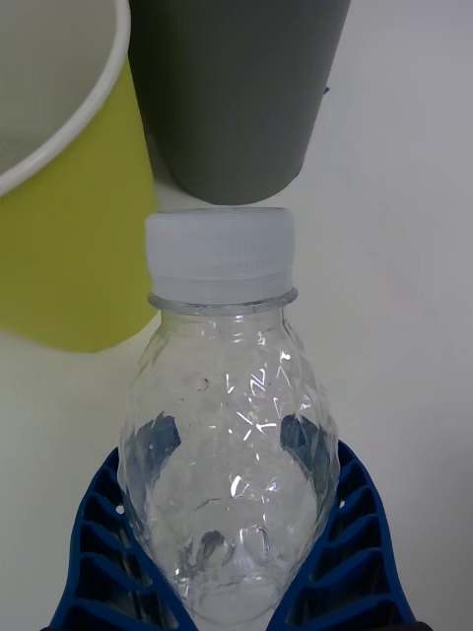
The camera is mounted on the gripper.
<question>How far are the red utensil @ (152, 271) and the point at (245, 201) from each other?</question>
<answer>Red utensil not visible.</answer>
<question>At which pixel can you see the light green bin, and how far away, in mm?</question>
<answer>(64, 198), 166 millimetres</answer>
<question>Can you tell if the point at (419, 55) is closer to the camera than the point at (408, 458)?</question>
<answer>No.</answer>
